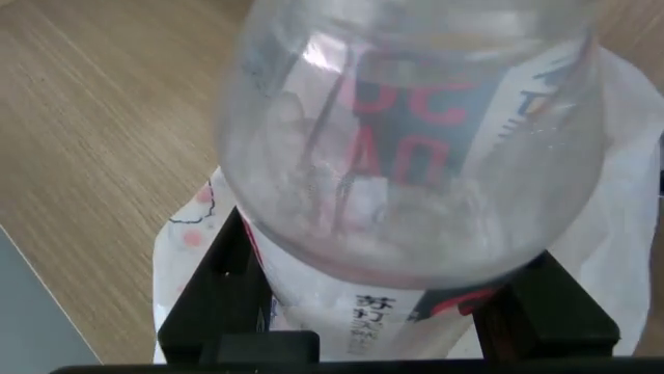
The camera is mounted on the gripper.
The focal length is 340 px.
**Question:** Which one is farther, camera-wise: the spot at (104, 136) or the spot at (199, 22)?
**Answer:** spot at (199, 22)

**Question:** Which is farther away in this picture, the spot at (90, 99) or the spot at (81, 212)?
**Answer:** spot at (90, 99)

**Question:** From the viewpoint of this shot, is the spot at (80, 177) under 6.8 in away? Reply YES or NO.
**Answer:** NO

**Question:** Work out how far the spot at (70, 300) is from the camera's viewpoint. (Unit: inches)
**Answer:** 8.1

